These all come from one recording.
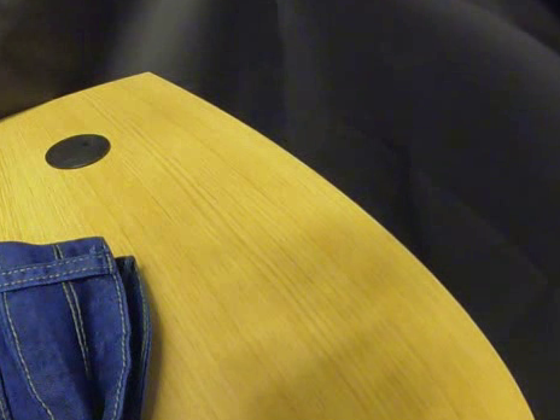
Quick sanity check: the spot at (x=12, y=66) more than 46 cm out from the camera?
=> no
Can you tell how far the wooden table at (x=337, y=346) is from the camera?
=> approx. 18 cm
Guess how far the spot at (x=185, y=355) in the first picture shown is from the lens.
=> approx. 16 cm
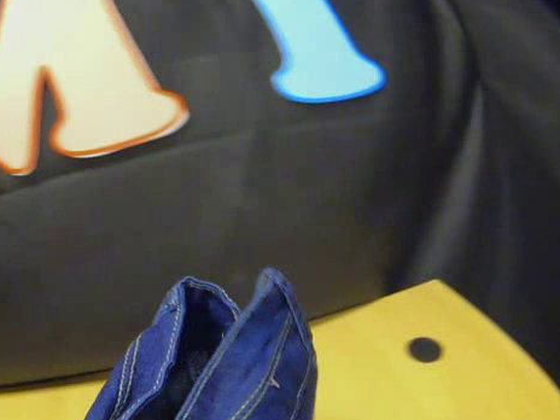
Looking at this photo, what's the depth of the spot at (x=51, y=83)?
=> approx. 30 cm
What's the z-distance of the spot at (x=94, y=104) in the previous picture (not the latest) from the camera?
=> approx. 36 cm
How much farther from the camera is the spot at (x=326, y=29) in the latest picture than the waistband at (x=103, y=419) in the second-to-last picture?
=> 30 cm
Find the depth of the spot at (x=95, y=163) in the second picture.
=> approx. 34 cm
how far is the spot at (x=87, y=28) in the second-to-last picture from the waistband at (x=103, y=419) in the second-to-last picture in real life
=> approx. 44 cm
